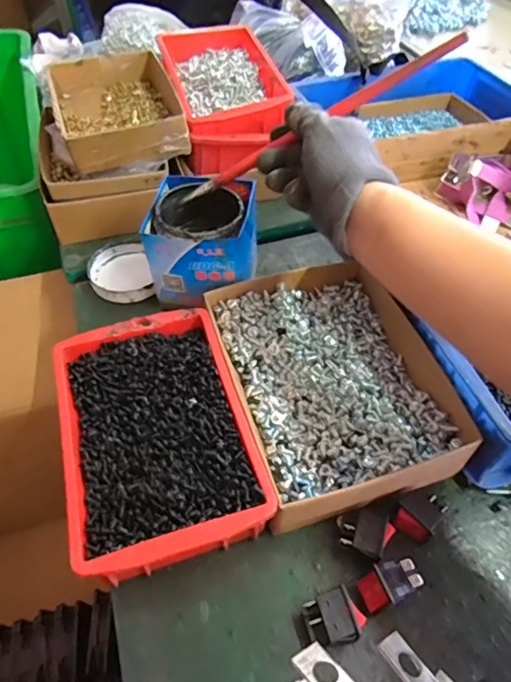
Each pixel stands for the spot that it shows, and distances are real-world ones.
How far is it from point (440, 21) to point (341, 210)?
1229 millimetres

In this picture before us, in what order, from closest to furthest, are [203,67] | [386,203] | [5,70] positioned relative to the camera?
[386,203] → [203,67] → [5,70]

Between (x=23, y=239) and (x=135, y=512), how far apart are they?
48.8 centimetres

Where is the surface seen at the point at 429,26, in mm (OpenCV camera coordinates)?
(438, -791, 1234)

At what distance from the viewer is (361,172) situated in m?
0.32

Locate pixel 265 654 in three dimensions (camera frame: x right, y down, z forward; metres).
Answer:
(0.007, 0.202, 0.316)

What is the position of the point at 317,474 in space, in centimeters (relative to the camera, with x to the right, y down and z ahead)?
(4.6, 9.9, 36.2)

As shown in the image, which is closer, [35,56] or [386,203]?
[386,203]

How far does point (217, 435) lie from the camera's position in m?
0.36

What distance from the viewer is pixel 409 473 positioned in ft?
1.17

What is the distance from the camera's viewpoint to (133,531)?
0.32 metres

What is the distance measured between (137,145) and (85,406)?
0.30m

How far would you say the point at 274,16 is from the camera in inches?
30.46

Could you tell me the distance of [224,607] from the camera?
1.089 ft

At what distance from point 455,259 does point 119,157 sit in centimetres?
39.6

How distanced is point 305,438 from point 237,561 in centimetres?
10.4

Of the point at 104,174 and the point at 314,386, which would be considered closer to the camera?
the point at 314,386

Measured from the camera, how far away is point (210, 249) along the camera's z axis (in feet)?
1.43

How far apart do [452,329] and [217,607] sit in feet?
0.79

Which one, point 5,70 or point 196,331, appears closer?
point 196,331

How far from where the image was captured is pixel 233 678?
0.31 meters

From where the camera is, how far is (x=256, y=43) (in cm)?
64.8

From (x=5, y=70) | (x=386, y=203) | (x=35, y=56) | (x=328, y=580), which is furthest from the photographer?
(x=5, y=70)
